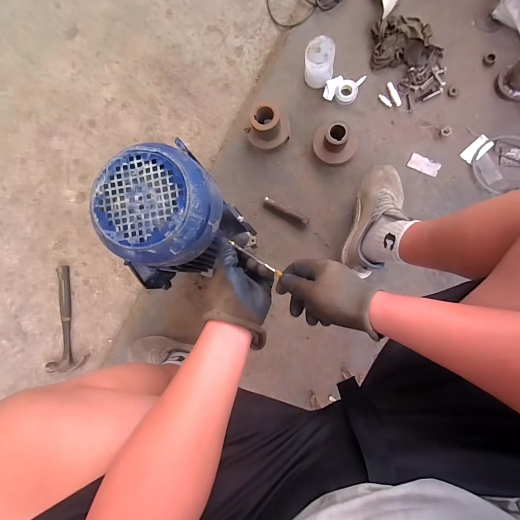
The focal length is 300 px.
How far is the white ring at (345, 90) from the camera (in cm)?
85.4
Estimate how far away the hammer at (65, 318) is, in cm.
93.9
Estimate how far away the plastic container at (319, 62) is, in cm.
83.8
